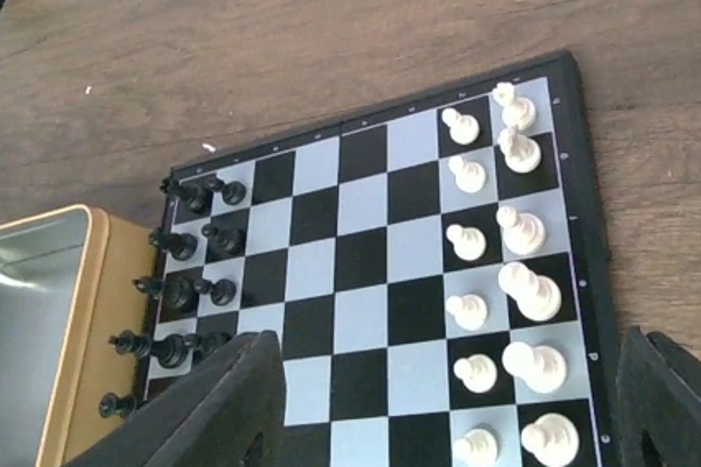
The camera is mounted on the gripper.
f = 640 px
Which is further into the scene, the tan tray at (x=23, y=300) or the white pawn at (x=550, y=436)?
The tan tray.
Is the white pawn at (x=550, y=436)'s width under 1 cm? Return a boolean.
False
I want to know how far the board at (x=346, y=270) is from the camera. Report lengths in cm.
~34.2 cm.
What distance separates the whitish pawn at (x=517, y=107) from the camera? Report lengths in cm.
~32.6 cm.
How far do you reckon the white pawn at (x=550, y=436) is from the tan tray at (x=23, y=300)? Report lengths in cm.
~41.9 cm.
